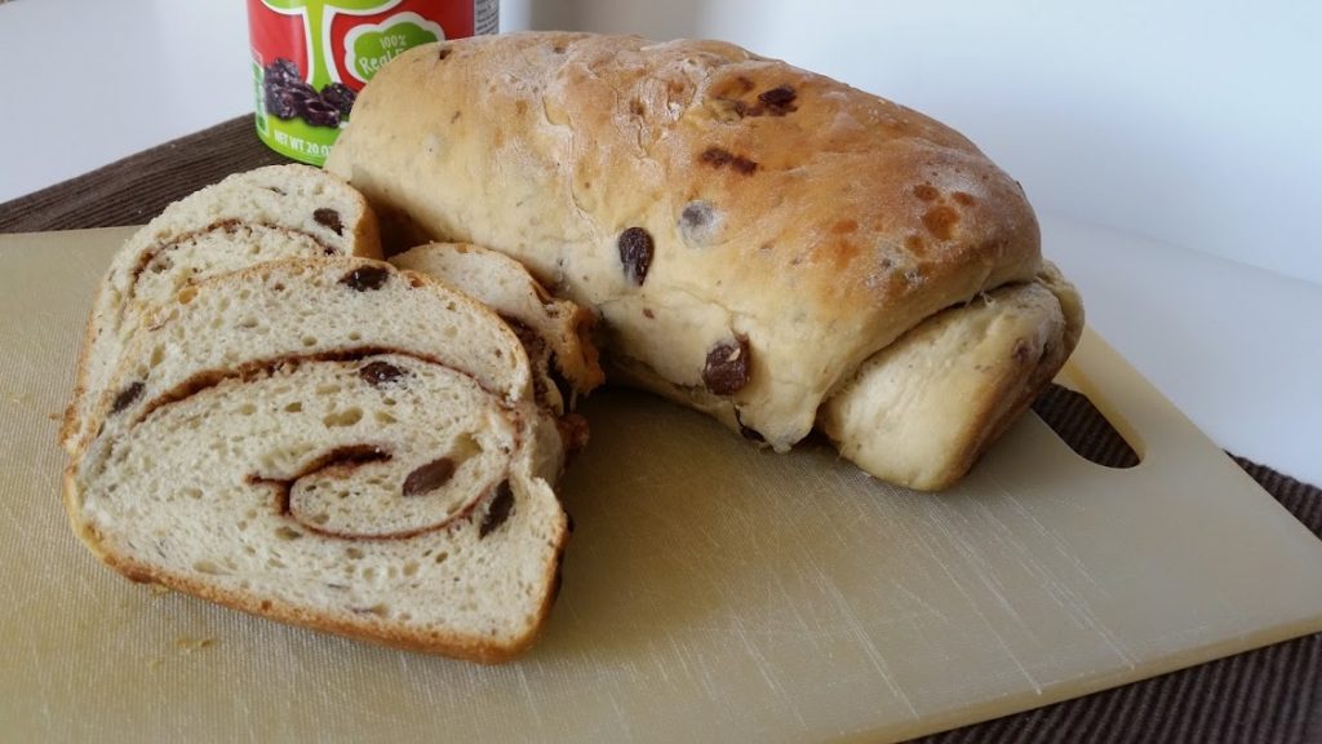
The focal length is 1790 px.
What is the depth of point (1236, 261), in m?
0.55
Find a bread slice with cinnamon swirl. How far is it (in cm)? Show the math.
Location: (331, 457)
Edges: (101, 402), (564, 517)
Size in pixels = √((564 − 101)² + (517 − 402)²) = 477 px
Actual size ≈ 10.6 cm
Depth = focal length × actual size ÷ size in pixels = 1790 × 10.6 ÷ 477 = 39.8 cm
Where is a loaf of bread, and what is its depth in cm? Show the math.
Location: (728, 229)
Edges: (364, 92), (1061, 362)
Size in pixels = √((1061 − 364)² + (362 − 92)²) = 747 px
Actual size ≈ 17.9 cm
Depth = focal length × actual size ÷ size in pixels = 1790 × 17.9 ÷ 747 = 42.9 cm
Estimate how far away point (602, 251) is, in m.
0.43
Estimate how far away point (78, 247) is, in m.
0.50
